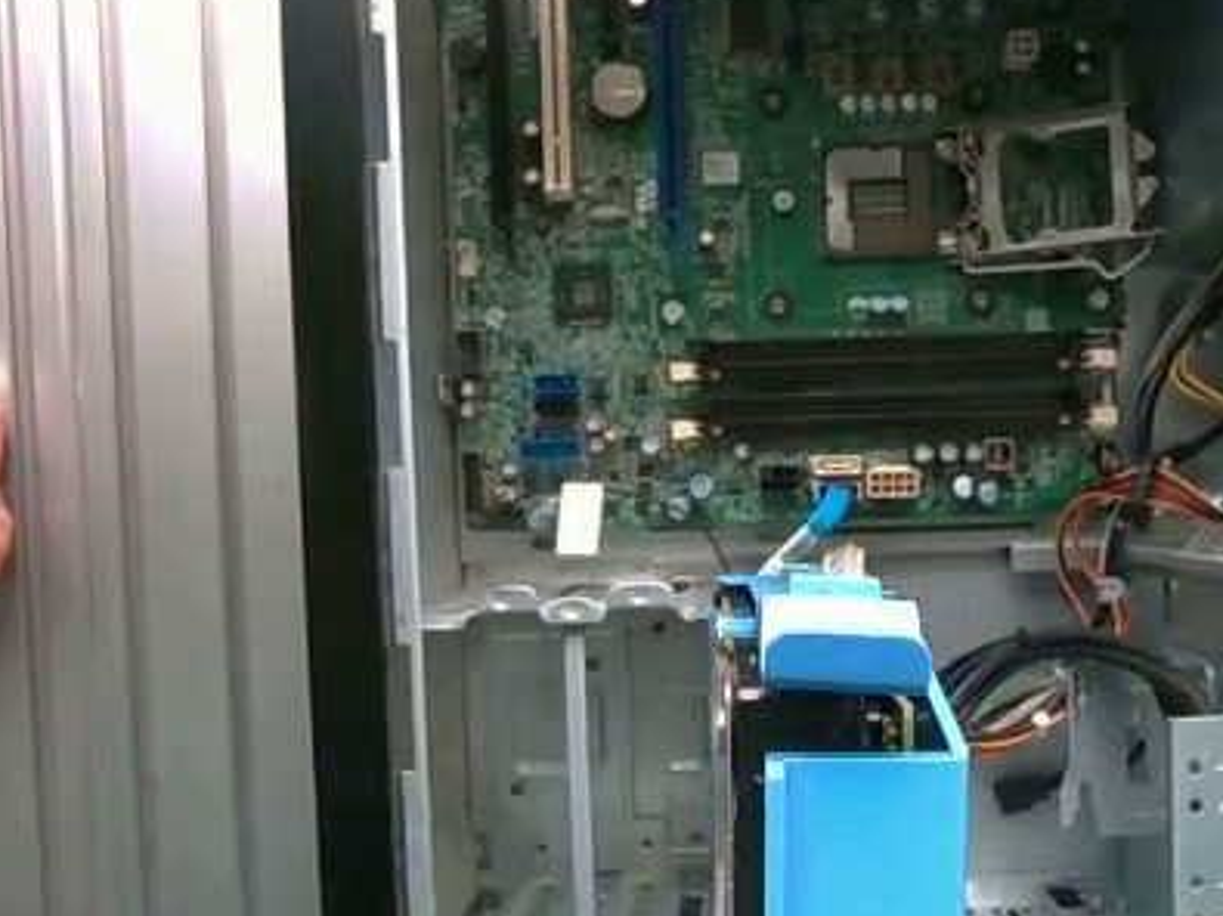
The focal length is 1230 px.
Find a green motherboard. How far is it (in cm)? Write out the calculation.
Pixel: (800, 181)
Endpoints: (449, 197), (1139, 188)
Size in pixels = √((1139 − 449)² + (197 − 188)²) = 690 px
True size ≈ 24.7 cm
Distance from the camera = focal length × true size / size in pixels = 1230 × 24.7 / 690 = 44.0 cm
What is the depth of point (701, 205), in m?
0.449
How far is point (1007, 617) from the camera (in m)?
0.468
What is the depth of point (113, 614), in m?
0.475
